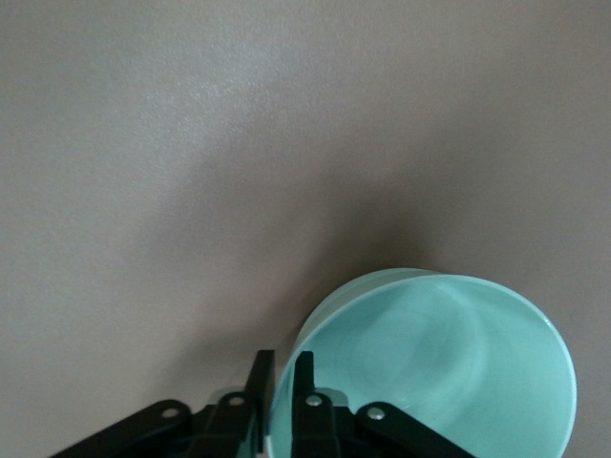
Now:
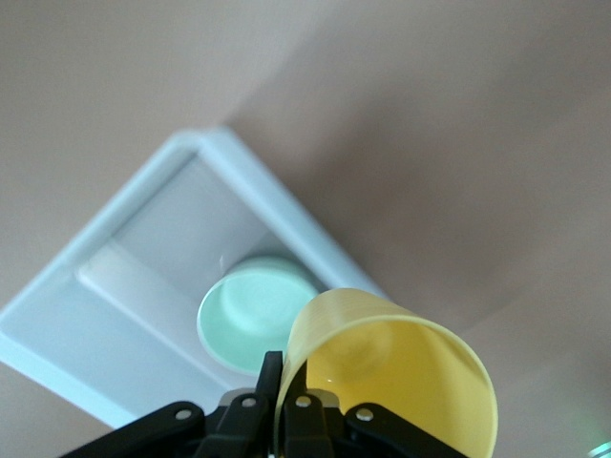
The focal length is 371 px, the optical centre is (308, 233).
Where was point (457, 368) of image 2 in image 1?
moved
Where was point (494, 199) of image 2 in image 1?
[165, 387]
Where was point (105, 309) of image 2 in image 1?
out of view
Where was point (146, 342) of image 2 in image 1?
out of view
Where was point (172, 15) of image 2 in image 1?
out of view
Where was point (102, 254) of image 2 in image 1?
out of view
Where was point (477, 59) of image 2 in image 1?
[23, 139]
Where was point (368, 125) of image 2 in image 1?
out of view
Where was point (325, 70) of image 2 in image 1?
out of view
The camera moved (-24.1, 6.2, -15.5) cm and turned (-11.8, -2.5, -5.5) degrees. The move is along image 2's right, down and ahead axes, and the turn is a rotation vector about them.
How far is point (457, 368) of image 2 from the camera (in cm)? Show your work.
In image 1: it moved, so can't triangulate
Depth by eye ≈ 16.4 cm
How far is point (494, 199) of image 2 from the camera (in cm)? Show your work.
In image 1: (165, 387)
Lens distortion: small
With the camera's turn undone = (165, 387) rotated by (11.8, 2.5, 5.5) degrees = (181, 290)
Parallax in x = 181 - 494 = -313 px
Pixels from centre = 181 - 308 = -127 px
Depth = (focal length * move right - pixels from centre * move ahead) / parallax = (371 * (-24.1) - (-127) * (-15.5)) / (-313) = (-8941.1 - 1968.5) / (-313) = -10909.6 / (-313) = 34.9 cm
